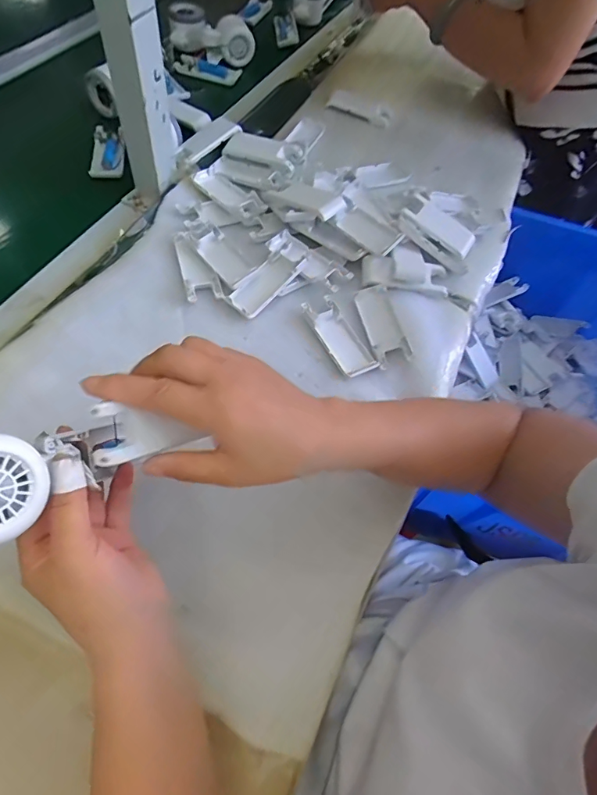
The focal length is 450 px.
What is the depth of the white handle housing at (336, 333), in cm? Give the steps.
Edge pixels: (306, 303), (360, 375)
True size ≈ 9.9 cm
Apparent size = √((360 - 306)² + (375 - 303)²) = 90 px
Distance from the camera = focal length × true size / apparent size = 450 × 9.9 / 90 = 49.5 cm
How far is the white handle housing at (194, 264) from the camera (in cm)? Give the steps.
Edge pixels: (178, 233), (196, 301)
True size ≈ 8.0 cm
Apparent size = √((196 - 178)² + (301 - 233)²) = 70 px
Distance from the camera = focal length × true size / apparent size = 450 × 8.0 / 70 = 51.4 cm
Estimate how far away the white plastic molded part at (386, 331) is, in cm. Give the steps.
Edge pixels: (376, 286), (407, 359)
True size ≈ 8.8 cm
Apparent size = √((407 - 376)² + (359 - 286)²) = 79 px
Distance from the camera = focal length × true size / apparent size = 450 × 8.8 / 79 = 50.1 cm
